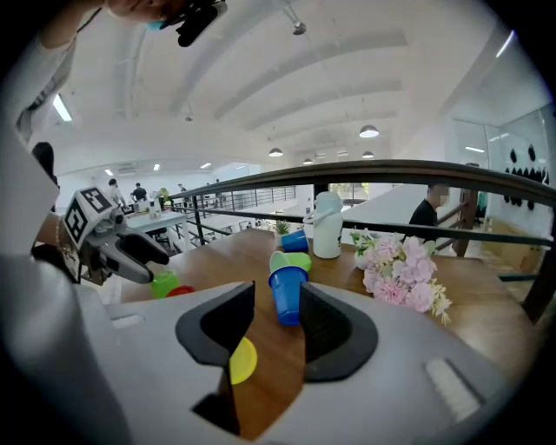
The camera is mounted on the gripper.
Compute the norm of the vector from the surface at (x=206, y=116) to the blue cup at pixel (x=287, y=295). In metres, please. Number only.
4.99

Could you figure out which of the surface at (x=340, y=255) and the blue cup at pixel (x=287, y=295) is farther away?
surface at (x=340, y=255)

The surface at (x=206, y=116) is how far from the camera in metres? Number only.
3.24

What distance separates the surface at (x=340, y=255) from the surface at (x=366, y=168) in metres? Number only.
0.31

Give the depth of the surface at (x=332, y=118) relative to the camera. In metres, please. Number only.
3.57

